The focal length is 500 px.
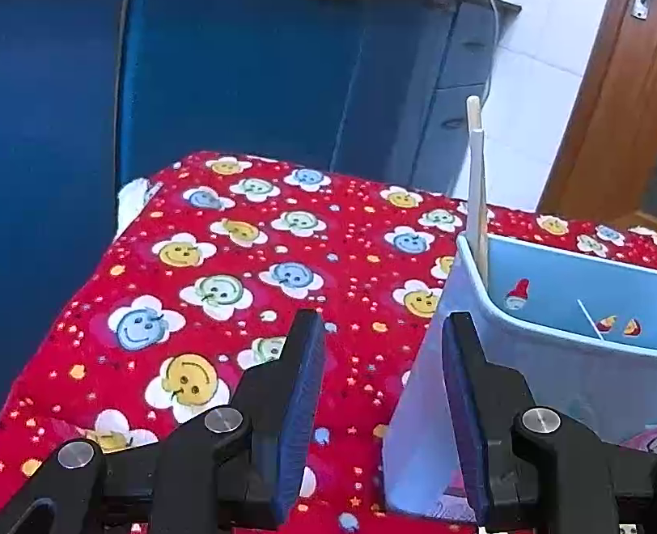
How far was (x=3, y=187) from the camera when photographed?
452 mm

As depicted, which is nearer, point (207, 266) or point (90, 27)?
point (207, 266)

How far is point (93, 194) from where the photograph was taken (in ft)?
1.837

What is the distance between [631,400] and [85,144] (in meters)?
0.561

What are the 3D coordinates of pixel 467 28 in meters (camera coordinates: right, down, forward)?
(0.345, -0.599, 1.125)

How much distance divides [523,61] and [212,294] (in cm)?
140.4

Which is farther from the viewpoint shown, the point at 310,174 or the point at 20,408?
the point at 310,174

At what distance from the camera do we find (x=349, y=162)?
1017 mm

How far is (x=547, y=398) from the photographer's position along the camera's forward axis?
0.152 meters

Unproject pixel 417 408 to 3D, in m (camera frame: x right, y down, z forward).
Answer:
(0.034, 0.058, 0.194)

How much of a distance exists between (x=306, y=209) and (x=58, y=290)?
38.7 centimetres

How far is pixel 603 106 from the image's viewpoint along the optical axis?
122.4cm

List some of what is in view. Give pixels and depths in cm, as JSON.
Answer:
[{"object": "red smiley-print cloth", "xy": [239, 289], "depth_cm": 30.0}, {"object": "pale blue utensil caddy", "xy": [592, 353], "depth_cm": 14.0}, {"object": "chopstick", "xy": [476, 175], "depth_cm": 17.1}]

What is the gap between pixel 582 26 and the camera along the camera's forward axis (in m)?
1.198

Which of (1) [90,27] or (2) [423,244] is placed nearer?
(2) [423,244]

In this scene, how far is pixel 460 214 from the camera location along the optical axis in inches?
17.23

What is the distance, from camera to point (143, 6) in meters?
0.472

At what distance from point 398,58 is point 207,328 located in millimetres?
855
